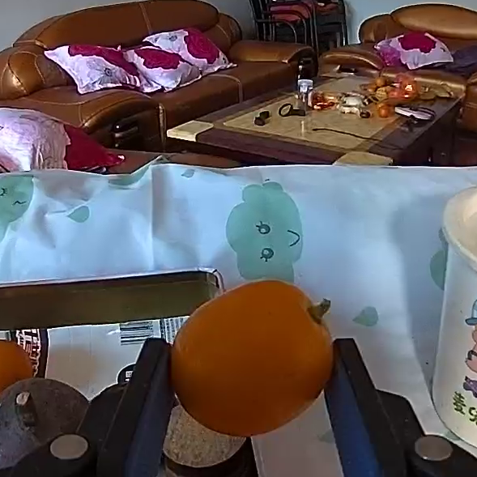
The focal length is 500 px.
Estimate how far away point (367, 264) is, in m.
0.280
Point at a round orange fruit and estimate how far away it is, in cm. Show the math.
Pixel: (255, 351)
Edge pixels: (171, 364), (332, 352)
Span in pixels = sqrt((332 - 171)**2 + (364 - 352)**2) = 161 px
True span ~ 3.7 cm
Depth = focal length * true span / span in pixels = 500 * 3.7 / 161 = 11.5 cm
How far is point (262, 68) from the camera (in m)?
3.194
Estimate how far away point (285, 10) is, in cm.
378.2
